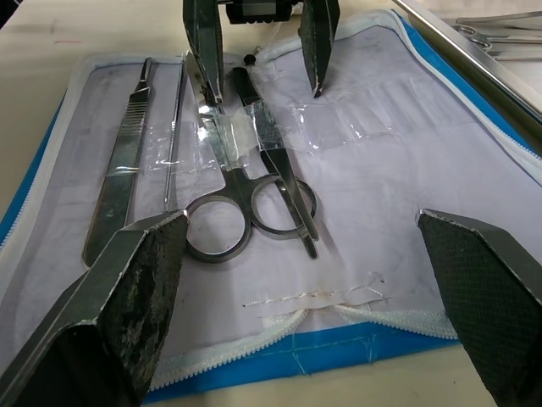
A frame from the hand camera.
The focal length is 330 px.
i need the depth for the spot at pixel (28,240)
Give it in centimeters.

approx. 9.7 cm

what is distance of the spot at pixel (262,158) to the camera
Give it in centimeters.

approx. 12.4 cm

what is distance of the spot at pixel (87,102) to the camera
Give it in centimeters.

approx. 14.6 cm

Determine whether the spot at pixel (387,240) is positioned farther from the camera than the spot at pixel (157,100). (Y/N)

N

is the camera less than 20 cm away from the spot at pixel (157,295)
(Y/N)

Y

Tell me how far into the scene the spot at pixel (40,302) sits, measured from the camera. Give it in centimeters.

approx. 8.6 cm

